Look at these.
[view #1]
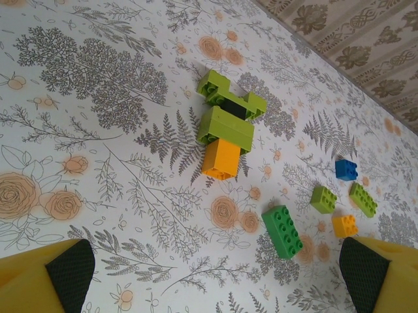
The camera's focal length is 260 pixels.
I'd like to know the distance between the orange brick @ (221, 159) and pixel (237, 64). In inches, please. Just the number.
7.1
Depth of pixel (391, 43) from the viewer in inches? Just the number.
20.3
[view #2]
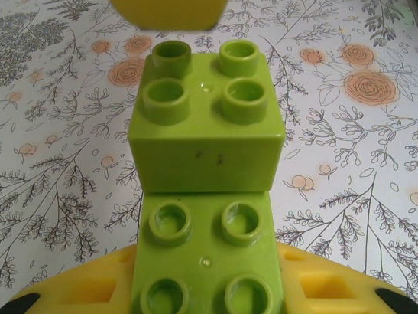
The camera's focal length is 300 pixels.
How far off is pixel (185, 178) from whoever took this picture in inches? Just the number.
2.7
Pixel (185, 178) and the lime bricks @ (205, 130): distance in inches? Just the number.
0.6
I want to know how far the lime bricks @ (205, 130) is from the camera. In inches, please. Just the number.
2.3
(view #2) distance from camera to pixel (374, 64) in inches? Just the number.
9.9
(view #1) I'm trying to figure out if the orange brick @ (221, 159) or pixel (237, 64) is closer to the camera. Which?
orange brick @ (221, 159)
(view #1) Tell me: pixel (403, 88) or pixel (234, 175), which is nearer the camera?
pixel (234, 175)
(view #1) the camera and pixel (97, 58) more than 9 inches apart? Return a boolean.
true
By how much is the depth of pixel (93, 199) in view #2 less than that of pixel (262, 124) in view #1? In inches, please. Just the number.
7.7
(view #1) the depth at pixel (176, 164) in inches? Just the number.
11.8
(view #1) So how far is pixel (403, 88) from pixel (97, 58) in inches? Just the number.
26.7
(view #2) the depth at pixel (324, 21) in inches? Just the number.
11.4
